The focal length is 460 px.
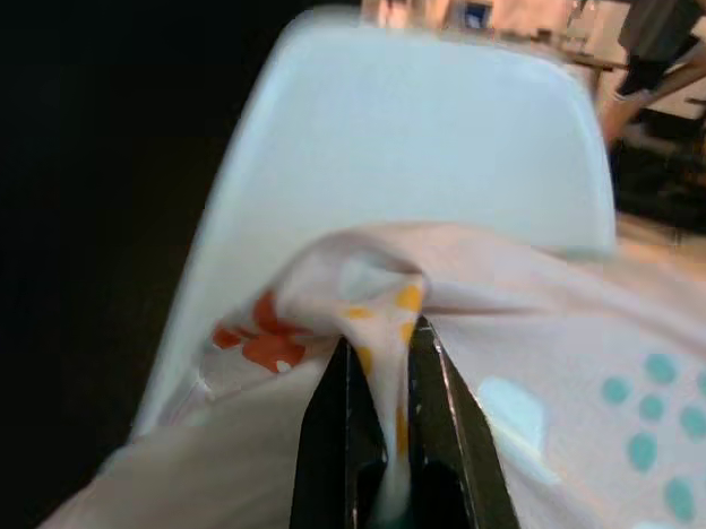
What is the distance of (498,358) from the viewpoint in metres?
0.117

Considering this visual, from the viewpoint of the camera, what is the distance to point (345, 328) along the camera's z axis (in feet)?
0.291

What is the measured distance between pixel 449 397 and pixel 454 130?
297 mm

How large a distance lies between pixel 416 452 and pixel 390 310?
0.028 meters

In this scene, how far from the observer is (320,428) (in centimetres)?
7.5

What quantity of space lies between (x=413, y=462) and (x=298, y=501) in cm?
1.8

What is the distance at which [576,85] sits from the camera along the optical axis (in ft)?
1.197

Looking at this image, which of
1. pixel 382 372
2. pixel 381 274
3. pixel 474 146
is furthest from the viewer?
pixel 474 146

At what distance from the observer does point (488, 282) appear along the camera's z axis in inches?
4.56

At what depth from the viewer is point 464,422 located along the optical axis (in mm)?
74

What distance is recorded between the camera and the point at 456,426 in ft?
0.237

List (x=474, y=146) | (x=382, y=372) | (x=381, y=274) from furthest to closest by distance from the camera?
(x=474, y=146) → (x=381, y=274) → (x=382, y=372)

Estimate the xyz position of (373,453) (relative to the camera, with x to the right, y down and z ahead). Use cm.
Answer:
(0.3, 2.9, 7.0)

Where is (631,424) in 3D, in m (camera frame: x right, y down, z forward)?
(0.072, 0.042, 0.120)

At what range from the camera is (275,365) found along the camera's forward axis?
4.83 inches

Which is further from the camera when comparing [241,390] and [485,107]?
[485,107]

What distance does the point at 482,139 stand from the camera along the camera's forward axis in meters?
0.347

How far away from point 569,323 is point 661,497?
0.154ft

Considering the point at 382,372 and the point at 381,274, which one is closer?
the point at 382,372

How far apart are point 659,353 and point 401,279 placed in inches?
3.26

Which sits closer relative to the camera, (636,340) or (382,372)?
(382,372)

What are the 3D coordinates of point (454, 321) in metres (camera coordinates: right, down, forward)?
(0.026, 0.014, 0.117)
